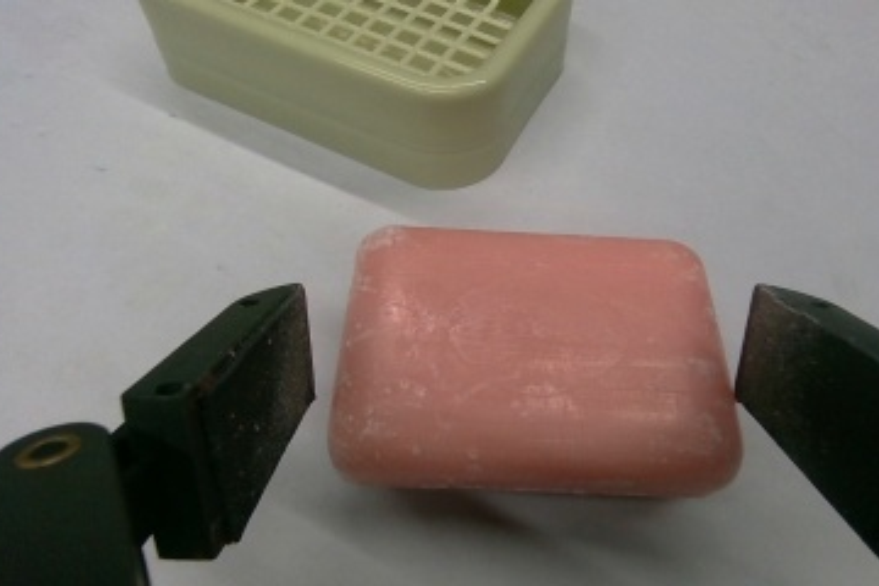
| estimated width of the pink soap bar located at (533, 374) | 4.3 centimeters |
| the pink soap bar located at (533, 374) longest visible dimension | 6.2 centimeters |
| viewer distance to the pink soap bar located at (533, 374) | 8.3 centimeters |
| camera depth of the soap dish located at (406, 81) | 13.2 centimeters |
